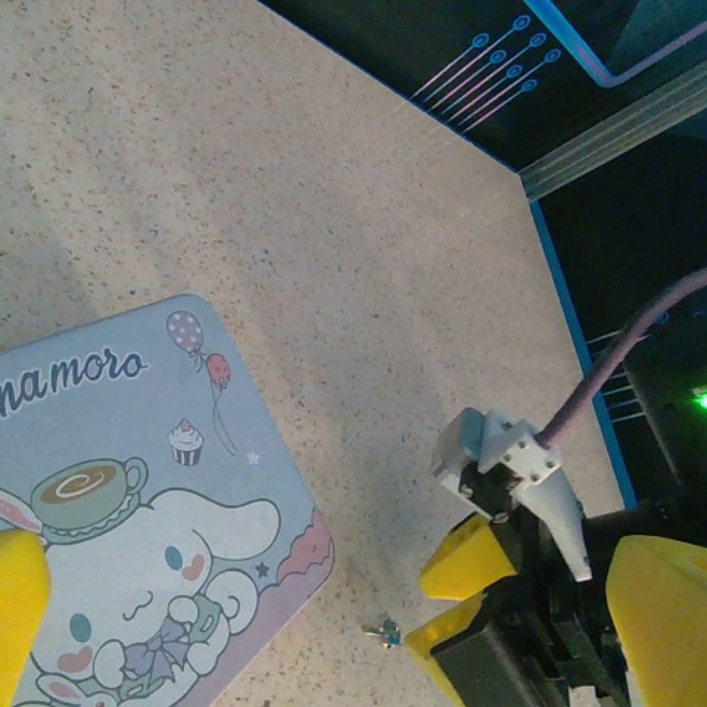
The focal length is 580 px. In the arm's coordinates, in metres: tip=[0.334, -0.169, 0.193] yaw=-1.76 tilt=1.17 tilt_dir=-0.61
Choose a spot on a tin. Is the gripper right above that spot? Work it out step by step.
Tin: at (68, 486)
Going straight down, the gripper lands at: (63, 609)
Gap right in the picture ~ -0.006 m
Gap up in the picture ~ 0.033 m
Picture right, in the arm's axes = (cos(yaw), sin(yaw)) = (cos(-1.76), sin(-1.76)) = (-0.188, -0.982)
Picture up, in the arm's axes = (-sin(yaw), cos(yaw)) = (0.982, -0.188)
Move = gap right * picture right + gap up * picture up = -0.006 * (-0.188, -0.982) + 0.033 * (0.982, -0.188) = (0.034, 0.000) m
New position = tip + move = (0.334, -0.169) + (0.034, 0.000) = (0.368, -0.169) m
Distance to move = sqrt(0.034**2 + 0.000**2) = 0.034 m
Lined up (within 0.02 m)? 0.034 >= 0.02, so no
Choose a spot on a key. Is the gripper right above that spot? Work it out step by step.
Key: at (385, 634)
Going straight down, the gripper lands at: (63, 609)
Gap right in the picture ~ 0.221 m
Gap up in the picture ~ 0.009 m, after correcting for the viewing angle (in raw pixels, the point is below the landing spot)
Picture right, in the arm's axes = (cos(yaw), sin(yaw)) = (cos(-1.76), sin(-1.76)) = (-0.188, -0.982)
Picture up, in the arm's axes = (-sin(yaw), cos(yaw)) = (0.982, -0.188)
Move = gap right * picture right + gap up * picture up = 0.221 * (-0.188, -0.982) + 0.009 * (0.982, -0.188) = (-0.033, -0.219) m
New position = tip + move = (0.334, -0.169) + (-0.033, -0.219) = (0.301, -0.388) m
Distance to move = sqrt((-0.033)**2 + (-0.219)**2) = 0.221 m
Lined up (within 0.02 m)? 0.221 >= 0.02, so no
